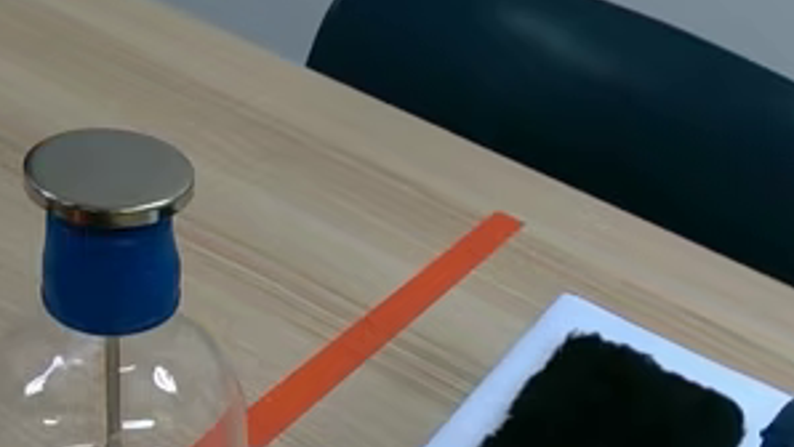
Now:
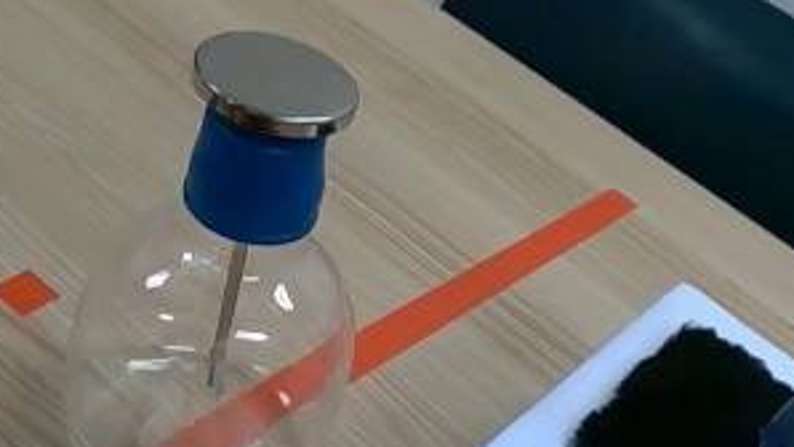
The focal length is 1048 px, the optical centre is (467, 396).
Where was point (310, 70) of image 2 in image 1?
[143, 158]
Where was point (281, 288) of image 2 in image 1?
[160, 372]
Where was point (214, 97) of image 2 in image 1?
[49, 202]
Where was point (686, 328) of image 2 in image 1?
[570, 337]
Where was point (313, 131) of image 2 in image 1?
[154, 216]
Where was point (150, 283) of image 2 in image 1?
[29, 390]
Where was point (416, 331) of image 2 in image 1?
[320, 386]
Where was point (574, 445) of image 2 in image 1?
out of view
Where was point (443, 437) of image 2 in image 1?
out of view
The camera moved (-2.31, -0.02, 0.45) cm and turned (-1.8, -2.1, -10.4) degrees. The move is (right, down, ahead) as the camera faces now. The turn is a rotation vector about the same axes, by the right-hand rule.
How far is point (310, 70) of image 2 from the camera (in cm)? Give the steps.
Same point in image 1: (143, 158)
Lens distortion: small
With the camera's turn undone = (143, 158) rotated by (1.8, 2.1, 10.4) degrees = (233, 75)
Shift in x = 233 - 310 = -77 px
Pixels from centre = 233 - 467 = -234 px
Depth = (focal length · move right - pixels from centre · move ahead) / shift = (1048 · (-2.31) - (-234) · 0.45) / (-77) = (-2420.88 - (-105.3)) / (-77) = -2315.58 / (-77) = 30.1 cm
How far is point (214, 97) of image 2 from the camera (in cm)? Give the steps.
Same point in image 1: (49, 202)
Lens distortion: small
With the camera's turn undone = (49, 202) rotated by (1.8, 2.1, 10.4) degrees = (134, 102)
Shift in x = 134 - 214 = -80 px
Pixels from centre = 134 - 467 = -333 px
Depth = (focal length · move right - pixels from centre · move ahead) / shift = (1048 · (-2.31) - (-333) · 0.45) / (-80) = (-2420.88 - (-149.85)) / (-80) = -2271.03 / (-80) = 28.4 cm
